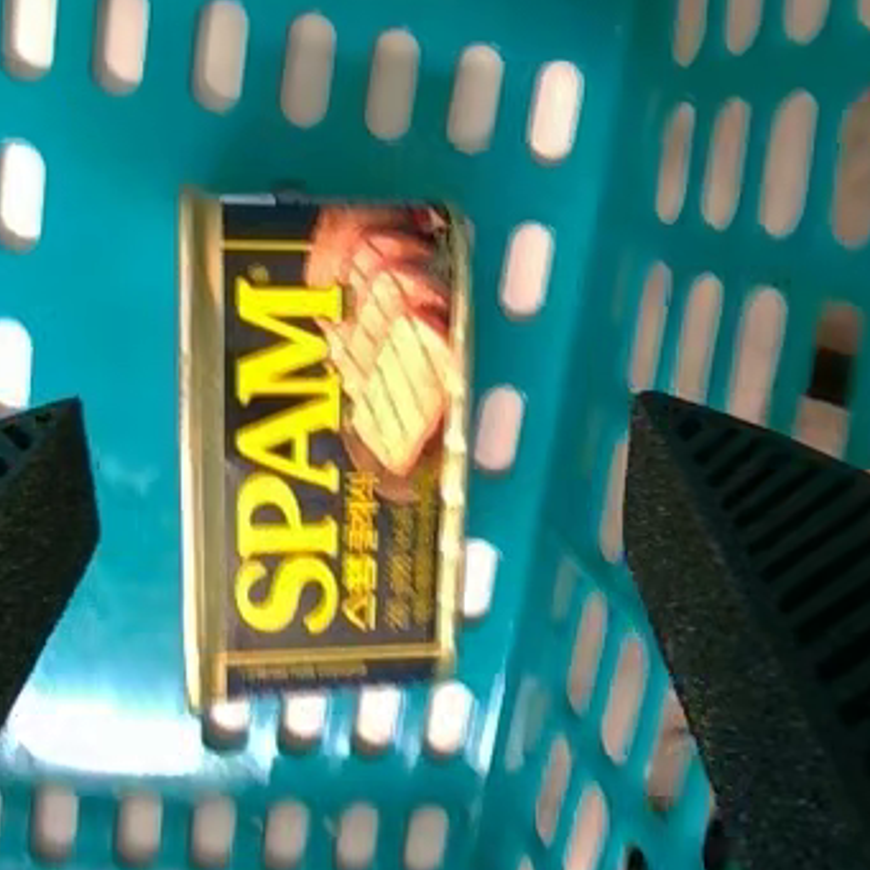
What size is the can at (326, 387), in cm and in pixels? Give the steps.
Actual size: about 8.3 cm
Opposite edges: (326, 205), (326, 685)
Size in the image = 685 - 205 = 480 px
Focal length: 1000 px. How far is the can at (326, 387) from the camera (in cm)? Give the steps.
Distance = focal length * actual size / size in the image = 1000 * 8.3 / 480 = 17.3 cm
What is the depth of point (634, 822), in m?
0.18
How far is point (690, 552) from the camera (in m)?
0.11
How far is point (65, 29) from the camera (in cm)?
19.4
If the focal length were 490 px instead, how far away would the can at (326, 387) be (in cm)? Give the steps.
Distance = focal length * actual size / size in the image = 490 * 8.3 / 480 = 8.5 cm
